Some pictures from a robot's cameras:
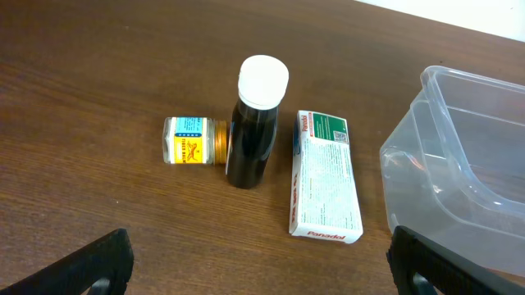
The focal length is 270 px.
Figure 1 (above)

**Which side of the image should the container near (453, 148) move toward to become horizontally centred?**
Left.

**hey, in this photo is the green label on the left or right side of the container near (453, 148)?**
Left.

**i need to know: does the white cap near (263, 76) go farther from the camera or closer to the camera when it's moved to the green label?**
Farther.

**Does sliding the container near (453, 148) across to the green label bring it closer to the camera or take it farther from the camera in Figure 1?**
Farther.

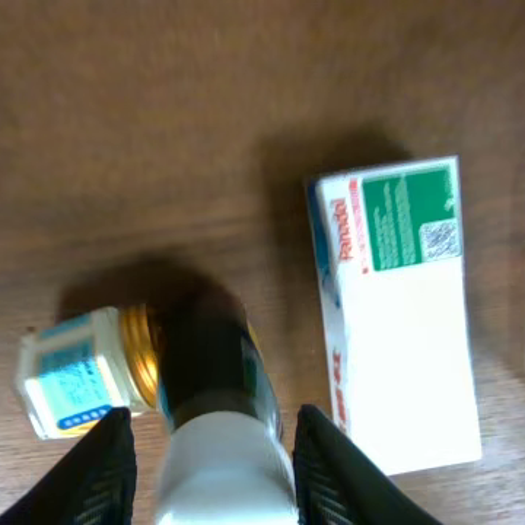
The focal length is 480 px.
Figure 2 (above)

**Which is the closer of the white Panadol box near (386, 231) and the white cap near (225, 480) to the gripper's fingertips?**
The white cap.

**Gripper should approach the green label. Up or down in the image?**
Up.

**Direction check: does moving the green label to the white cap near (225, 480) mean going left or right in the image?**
Left.

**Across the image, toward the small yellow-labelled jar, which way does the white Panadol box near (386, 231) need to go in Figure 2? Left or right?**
Left.

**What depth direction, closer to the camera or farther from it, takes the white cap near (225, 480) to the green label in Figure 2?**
Farther.

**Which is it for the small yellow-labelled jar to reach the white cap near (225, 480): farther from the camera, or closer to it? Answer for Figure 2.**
Closer.

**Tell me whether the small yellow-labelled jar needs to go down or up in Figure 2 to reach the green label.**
Up.

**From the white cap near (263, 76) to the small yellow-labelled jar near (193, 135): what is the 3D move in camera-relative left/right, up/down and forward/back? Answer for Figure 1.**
0.055 metres left / 0.033 metres down / 0.051 metres forward.

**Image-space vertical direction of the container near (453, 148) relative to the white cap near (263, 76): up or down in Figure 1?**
Down.

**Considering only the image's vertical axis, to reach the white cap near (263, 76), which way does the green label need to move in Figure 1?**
Up.

